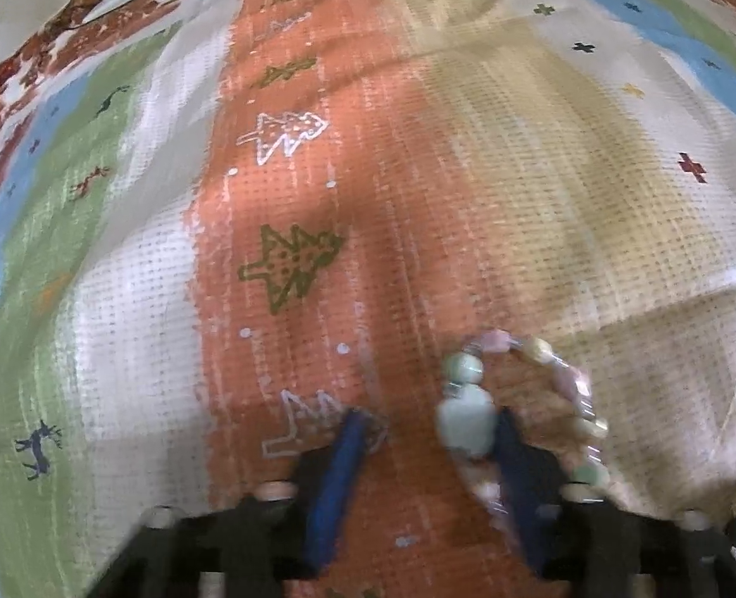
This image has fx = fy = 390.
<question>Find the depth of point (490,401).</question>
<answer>10.9 centimeters</answer>
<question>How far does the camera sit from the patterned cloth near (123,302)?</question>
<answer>14.4 centimeters</answer>
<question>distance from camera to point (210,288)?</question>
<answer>14.1 centimeters</answer>
